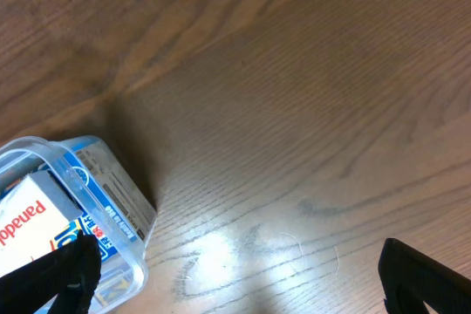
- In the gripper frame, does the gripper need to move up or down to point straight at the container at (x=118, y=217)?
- down
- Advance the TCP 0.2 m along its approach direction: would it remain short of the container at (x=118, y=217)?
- no
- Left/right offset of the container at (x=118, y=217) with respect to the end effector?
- left: 0.094 m
